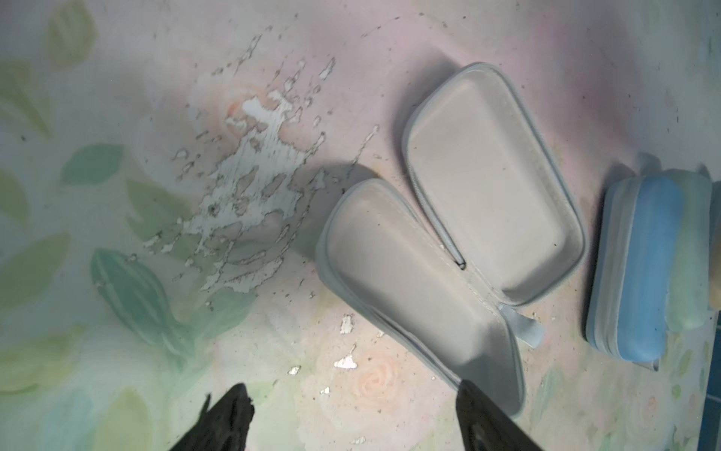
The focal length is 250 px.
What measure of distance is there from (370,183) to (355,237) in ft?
0.12

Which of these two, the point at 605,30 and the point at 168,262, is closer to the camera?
the point at 168,262

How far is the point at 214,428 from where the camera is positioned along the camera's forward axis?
70 mm

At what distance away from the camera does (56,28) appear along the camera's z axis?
0.372 ft

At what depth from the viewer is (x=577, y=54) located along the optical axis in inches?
10.13

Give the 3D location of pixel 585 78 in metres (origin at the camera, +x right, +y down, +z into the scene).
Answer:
(0.243, -0.159, 0.263)

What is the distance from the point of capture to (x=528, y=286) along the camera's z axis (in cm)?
23.3

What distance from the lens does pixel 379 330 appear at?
0.593ft

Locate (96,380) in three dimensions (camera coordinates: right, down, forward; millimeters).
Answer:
(-124, 63, 122)

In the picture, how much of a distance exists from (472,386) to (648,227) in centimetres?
29.6

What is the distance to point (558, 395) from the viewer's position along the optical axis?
0.27m

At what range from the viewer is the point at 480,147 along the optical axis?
0.21 m

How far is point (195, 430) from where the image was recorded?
0.07 m

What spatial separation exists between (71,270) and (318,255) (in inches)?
4.64

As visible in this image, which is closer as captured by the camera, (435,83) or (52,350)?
(52,350)

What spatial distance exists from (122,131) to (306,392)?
0.17m

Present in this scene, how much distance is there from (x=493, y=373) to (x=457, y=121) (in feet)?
0.62

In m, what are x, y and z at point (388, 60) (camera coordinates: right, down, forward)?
(0.025, -0.118, 0.176)

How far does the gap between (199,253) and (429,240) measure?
0.499ft

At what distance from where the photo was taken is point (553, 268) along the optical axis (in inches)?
9.45

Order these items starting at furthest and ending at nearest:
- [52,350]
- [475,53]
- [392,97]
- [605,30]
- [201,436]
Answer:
1. [605,30]
2. [475,53]
3. [392,97]
4. [52,350]
5. [201,436]

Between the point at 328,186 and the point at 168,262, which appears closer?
the point at 168,262

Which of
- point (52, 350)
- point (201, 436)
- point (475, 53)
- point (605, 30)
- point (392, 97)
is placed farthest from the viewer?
point (605, 30)
